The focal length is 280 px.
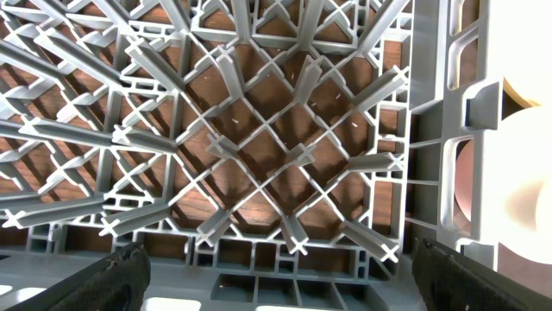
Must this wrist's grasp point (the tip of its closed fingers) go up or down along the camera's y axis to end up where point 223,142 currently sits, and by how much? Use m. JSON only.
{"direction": "up", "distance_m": 0.044}

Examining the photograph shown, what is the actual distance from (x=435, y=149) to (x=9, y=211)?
28.0 centimetres

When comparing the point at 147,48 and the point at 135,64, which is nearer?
the point at 147,48

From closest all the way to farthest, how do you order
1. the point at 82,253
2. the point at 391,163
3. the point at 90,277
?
the point at 90,277 < the point at 391,163 < the point at 82,253

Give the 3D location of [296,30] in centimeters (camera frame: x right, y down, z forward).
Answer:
(1.6, -11.4, 25.3)

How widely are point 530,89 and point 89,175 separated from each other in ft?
1.381

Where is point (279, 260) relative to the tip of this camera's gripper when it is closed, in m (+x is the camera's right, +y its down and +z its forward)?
(0.002, 0.056, 0.146)

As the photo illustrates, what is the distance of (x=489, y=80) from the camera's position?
0.166 m

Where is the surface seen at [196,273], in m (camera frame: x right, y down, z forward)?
(-0.066, 0.095, 0.225)

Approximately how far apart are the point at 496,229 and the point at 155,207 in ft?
0.739

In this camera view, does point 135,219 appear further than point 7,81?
No

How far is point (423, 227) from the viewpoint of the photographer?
22.6 cm

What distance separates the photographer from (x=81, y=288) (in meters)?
0.066

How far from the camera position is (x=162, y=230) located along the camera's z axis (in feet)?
0.766

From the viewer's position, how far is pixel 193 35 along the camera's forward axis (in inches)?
9.76

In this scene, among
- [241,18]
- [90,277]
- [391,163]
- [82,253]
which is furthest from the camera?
[82,253]

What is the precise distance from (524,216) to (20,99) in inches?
15.79

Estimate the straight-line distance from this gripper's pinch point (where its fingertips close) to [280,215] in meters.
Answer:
0.140

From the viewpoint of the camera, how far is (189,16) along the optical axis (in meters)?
0.251

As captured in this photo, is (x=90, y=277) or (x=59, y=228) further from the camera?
(x=59, y=228)

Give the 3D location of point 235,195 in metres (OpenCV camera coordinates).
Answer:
(-0.038, 0.036, 0.254)

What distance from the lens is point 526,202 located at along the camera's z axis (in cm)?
18.0

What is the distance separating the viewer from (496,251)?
15.8 cm

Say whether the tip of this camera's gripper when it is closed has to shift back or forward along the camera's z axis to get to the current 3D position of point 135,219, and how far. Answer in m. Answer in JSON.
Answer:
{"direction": "forward", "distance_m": 0.086}

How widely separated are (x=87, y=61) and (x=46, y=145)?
10.4cm

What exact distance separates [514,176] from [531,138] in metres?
0.037

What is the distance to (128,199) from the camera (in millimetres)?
237
